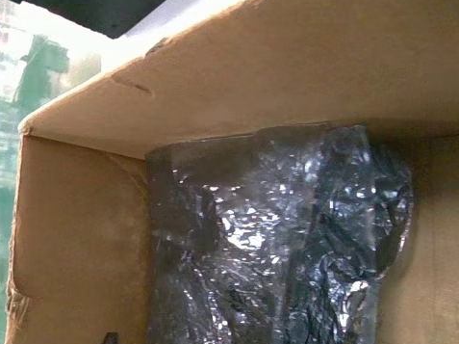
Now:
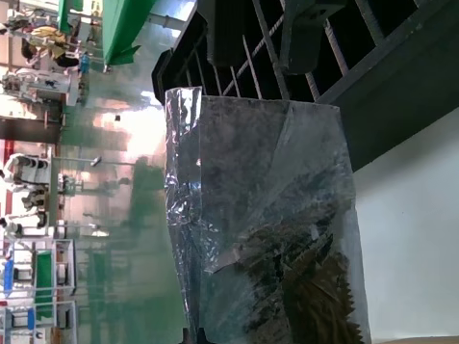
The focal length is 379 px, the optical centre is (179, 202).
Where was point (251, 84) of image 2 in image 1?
out of view
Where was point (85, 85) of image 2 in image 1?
out of view
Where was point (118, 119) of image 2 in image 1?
out of view
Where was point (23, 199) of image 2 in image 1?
out of view
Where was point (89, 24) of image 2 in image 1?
out of view
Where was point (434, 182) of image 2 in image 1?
out of view
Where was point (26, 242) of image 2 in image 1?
out of view
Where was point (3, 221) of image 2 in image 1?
out of view
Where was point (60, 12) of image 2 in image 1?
out of view
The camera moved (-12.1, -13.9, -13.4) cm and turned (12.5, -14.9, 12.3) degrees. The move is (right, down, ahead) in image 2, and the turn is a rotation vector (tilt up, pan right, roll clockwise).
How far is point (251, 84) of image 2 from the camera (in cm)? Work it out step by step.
Same point in image 1: out of view, so can't triangulate
Depth by eye ≈ 51.0 cm
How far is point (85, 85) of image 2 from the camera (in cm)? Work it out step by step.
Same point in image 1: out of view, so can't triangulate
Depth by eye ≈ 622.0 cm
